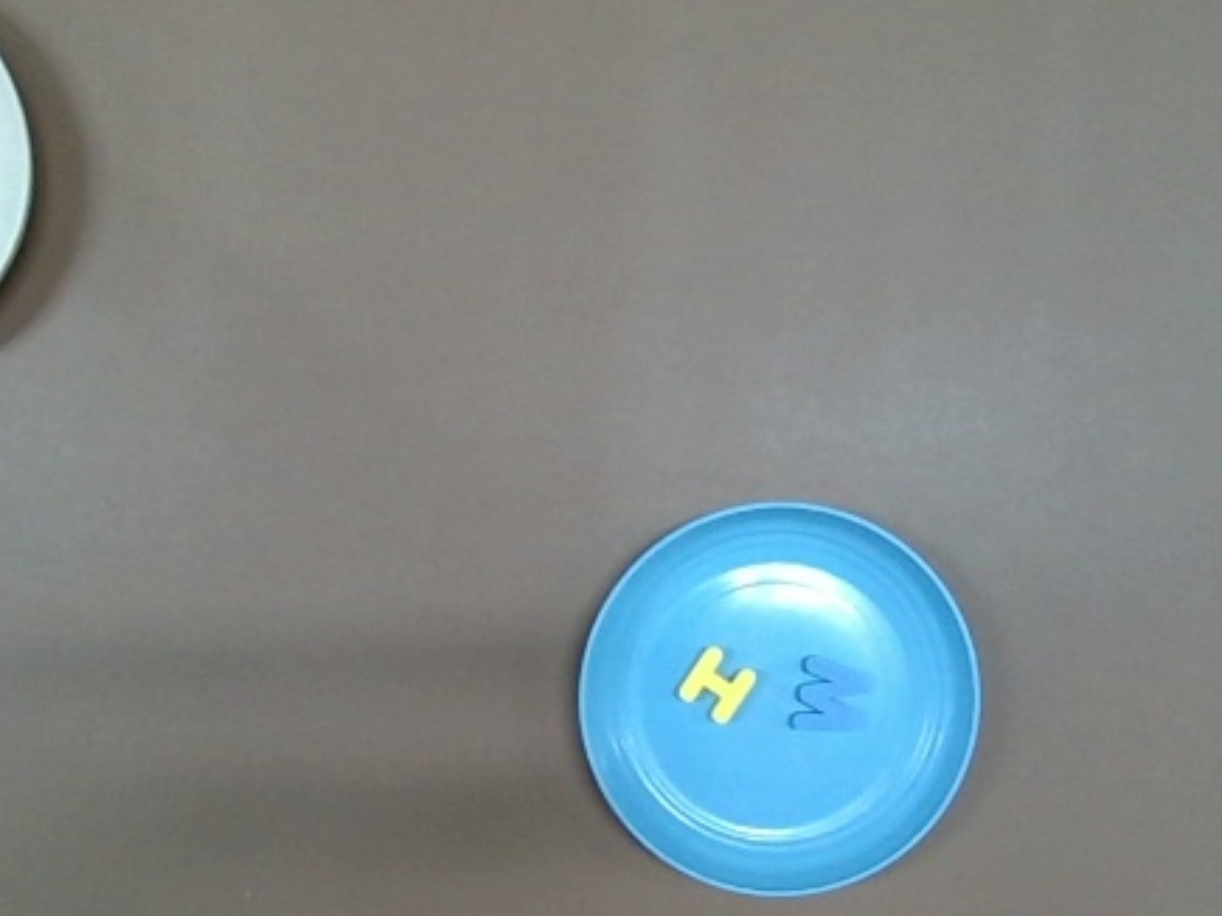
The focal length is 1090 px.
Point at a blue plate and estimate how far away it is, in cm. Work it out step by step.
Position in the image: (776, 670)
Endpoints: (580, 699), (979, 699)
Span in pixels = 979 − 580 = 399 px
Actual span ≈ 19.8 cm
Depth = focal length × actual span / span in pixels = 1090 × 19.8 / 399 = 54.1 cm
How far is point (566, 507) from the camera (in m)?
0.56
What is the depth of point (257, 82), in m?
0.55
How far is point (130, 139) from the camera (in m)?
0.56
